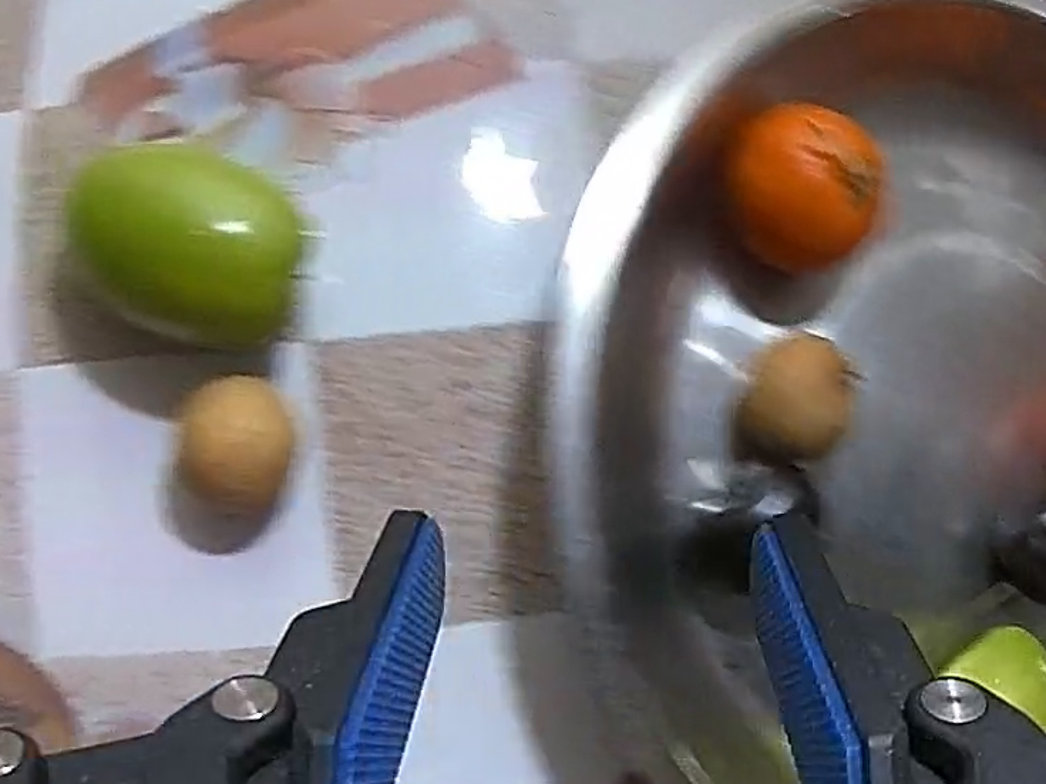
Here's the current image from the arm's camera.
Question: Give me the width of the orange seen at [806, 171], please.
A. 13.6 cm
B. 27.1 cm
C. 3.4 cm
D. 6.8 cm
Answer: C.

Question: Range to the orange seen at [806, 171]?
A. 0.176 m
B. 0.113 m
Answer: A.

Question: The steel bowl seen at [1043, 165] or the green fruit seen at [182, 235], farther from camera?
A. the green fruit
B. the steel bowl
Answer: B.

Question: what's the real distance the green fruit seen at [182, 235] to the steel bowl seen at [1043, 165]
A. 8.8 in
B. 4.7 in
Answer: A.

